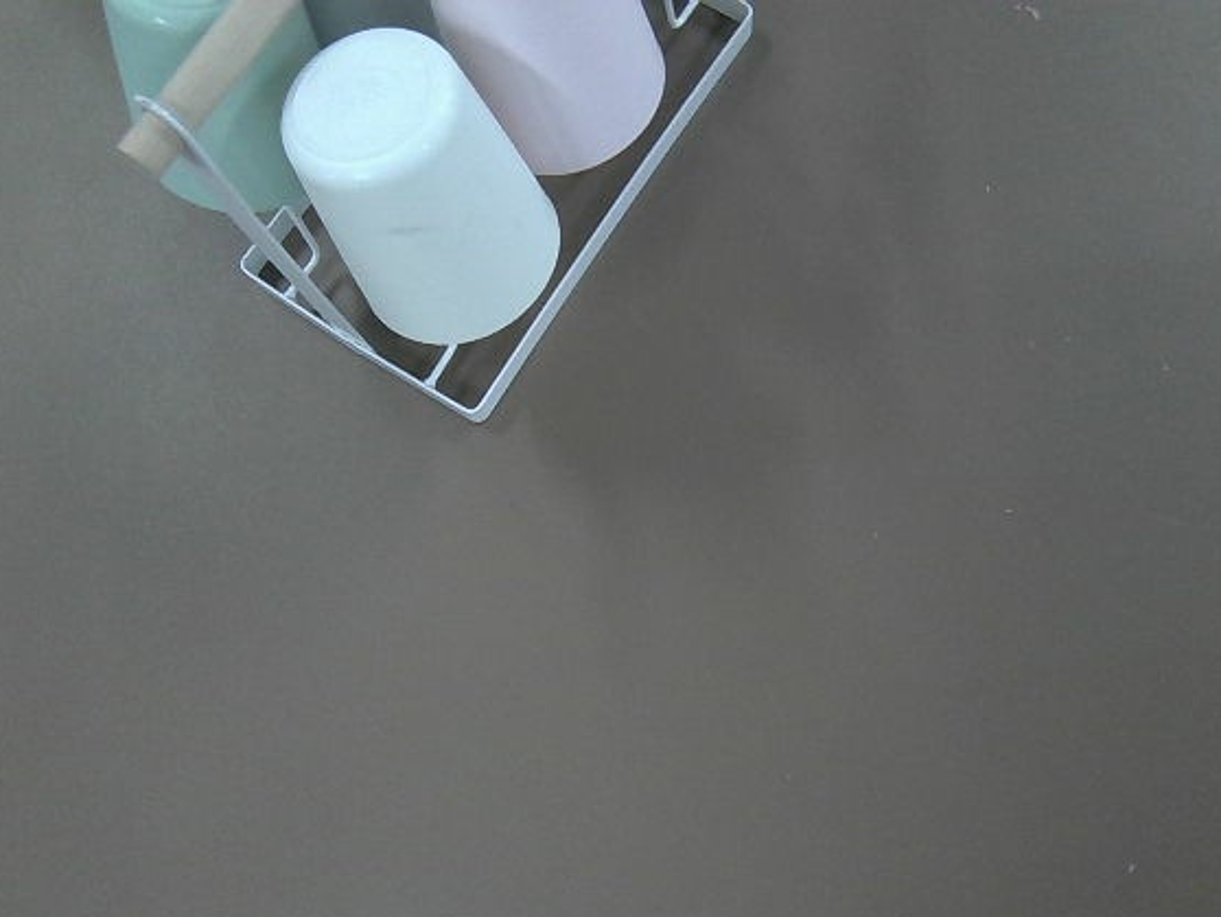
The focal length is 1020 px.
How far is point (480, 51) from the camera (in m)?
0.327
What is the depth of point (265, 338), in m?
0.460
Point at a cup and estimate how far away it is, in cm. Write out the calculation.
Location: (440, 219)
Endpoints: (334, 44), (503, 325)
Apparent size = sqrt((503 - 334)^2 + (325 - 44)^2) = 328 px
Physical size: about 10.1 cm
Distance from the camera = focal length * physical size / apparent size = 1020 * 10.1 / 328 = 31.4 cm
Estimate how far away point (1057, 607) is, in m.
0.412
